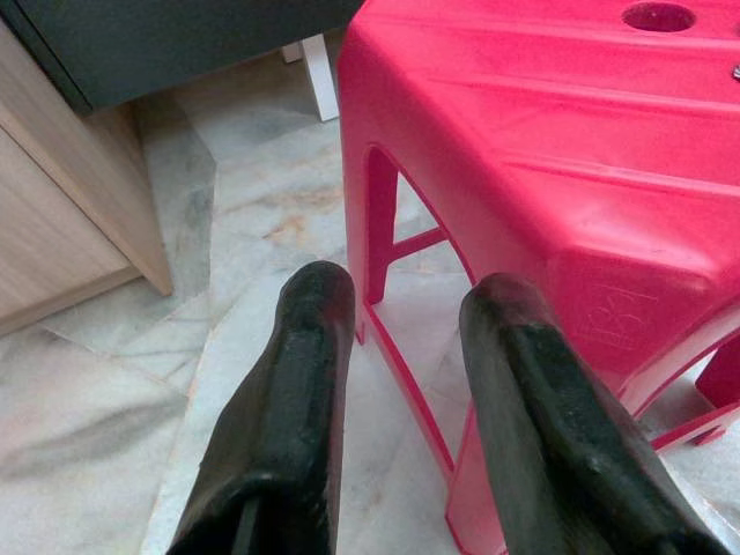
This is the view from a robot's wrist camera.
estimated depth of point (280, 309): 8.5 cm
d(point (635, 407), point (435, 143)): 15.5 cm
point (435, 143) depth (from camera): 22.6 cm
estimated depth of point (370, 416): 59.7 cm
point (470, 125) depth (from camera): 20.8 cm
depth at point (635, 407): 21.7 cm
